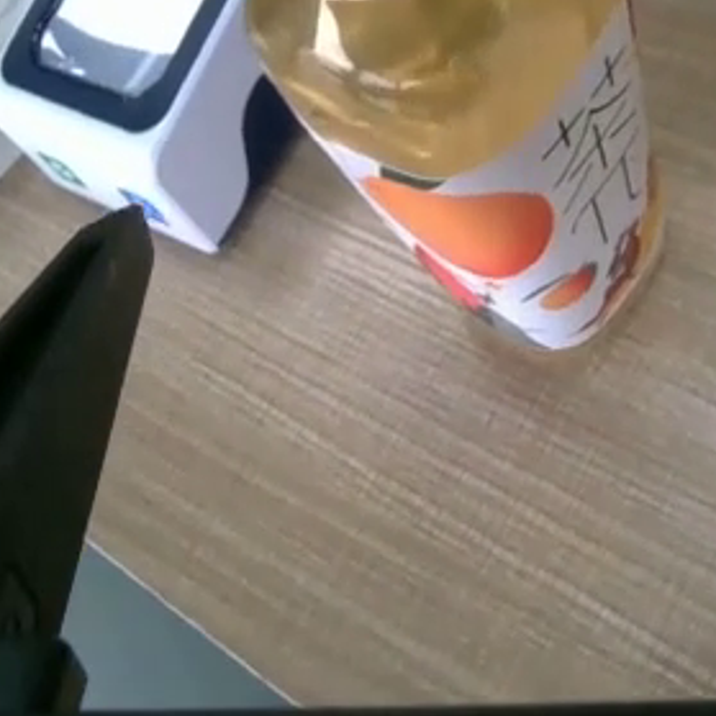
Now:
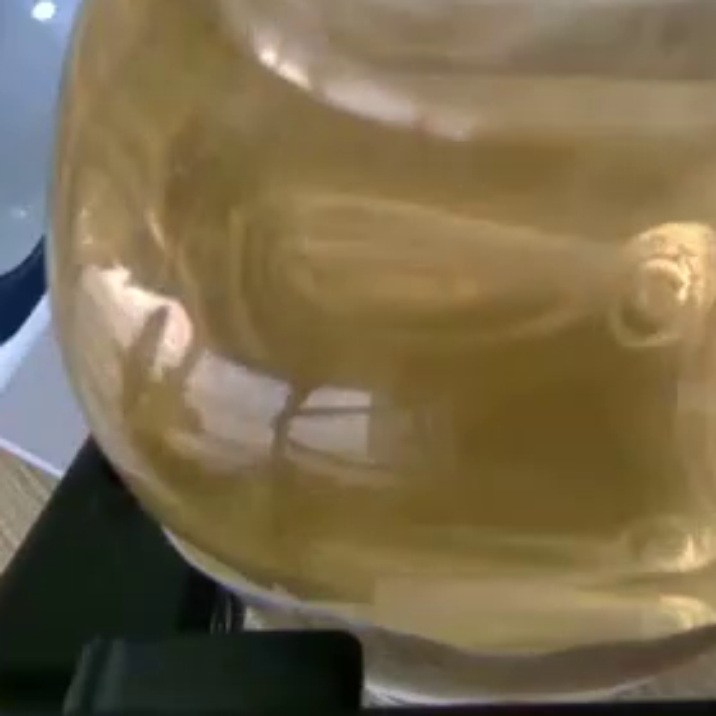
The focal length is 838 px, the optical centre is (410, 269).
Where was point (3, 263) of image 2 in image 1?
[147, 81]
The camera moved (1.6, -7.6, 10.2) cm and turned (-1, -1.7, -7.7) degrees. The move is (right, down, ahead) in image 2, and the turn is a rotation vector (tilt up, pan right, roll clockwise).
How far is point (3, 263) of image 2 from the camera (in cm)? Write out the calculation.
Same point in image 1: (147, 81)
Lens distortion: small
With the camera's turn undone = (147, 81) rotated by (1, 1.7, 7.7) degrees = (201, 35)
Disparity in y = 35 − 263 = -228 px
Pixels from centre = 35 − 269 = -234 px
Depth = (focal length × move down − pixels from centre × move ahead) / disparity = (838 × (-7.6) − (-234) × 10.2) / (-228) = (-6368.8 − (-2386.8)) / (-228) = -3982 / (-228) = 17.5 cm
